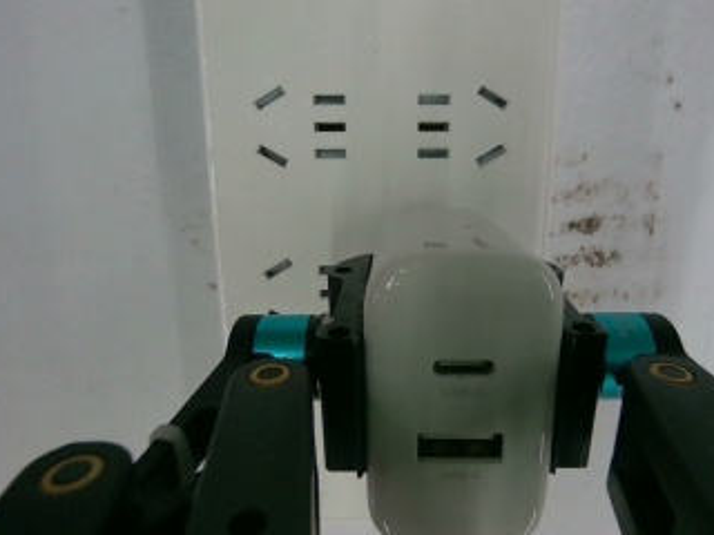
Relative to the camera, point 21,328 sits at a depth of 16.4 centimeters.
The distance between the lens and point 507,328 is 7.3 centimeters.
The camera sees point 92,406 at a depth of 16.9 centimeters.
